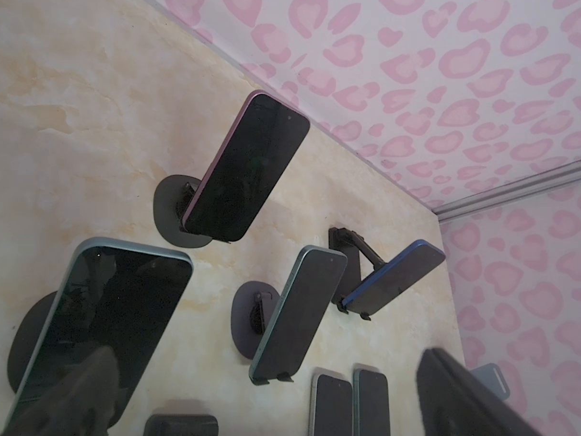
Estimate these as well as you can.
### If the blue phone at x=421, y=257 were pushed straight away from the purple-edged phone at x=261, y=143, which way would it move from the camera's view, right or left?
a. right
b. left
a

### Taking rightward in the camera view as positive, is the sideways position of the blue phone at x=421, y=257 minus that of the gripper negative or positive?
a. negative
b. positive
b

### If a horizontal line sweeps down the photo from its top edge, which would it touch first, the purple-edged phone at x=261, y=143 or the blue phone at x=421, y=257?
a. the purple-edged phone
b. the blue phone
a

